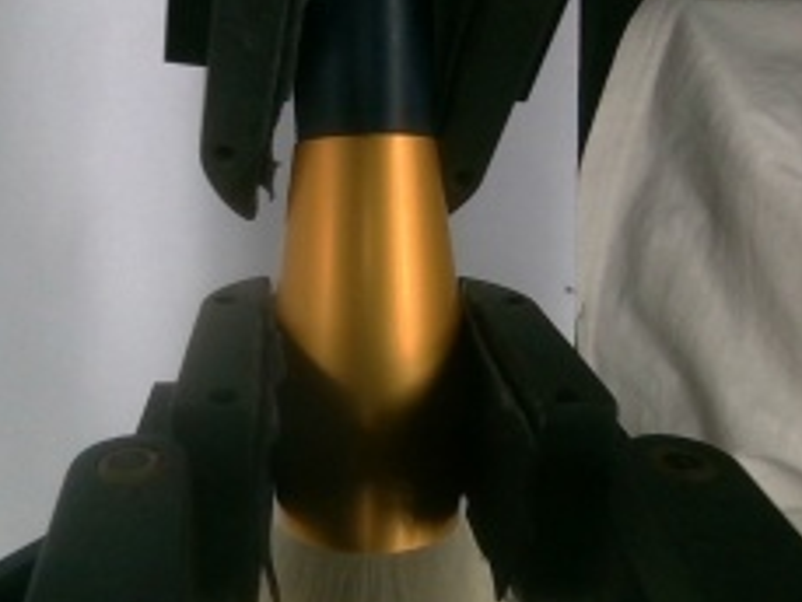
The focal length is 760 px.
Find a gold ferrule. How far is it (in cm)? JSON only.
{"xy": [365, 299], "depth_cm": 7.6}
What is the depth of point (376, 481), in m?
0.076
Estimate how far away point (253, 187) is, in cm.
10.4
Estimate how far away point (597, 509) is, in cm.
6.7
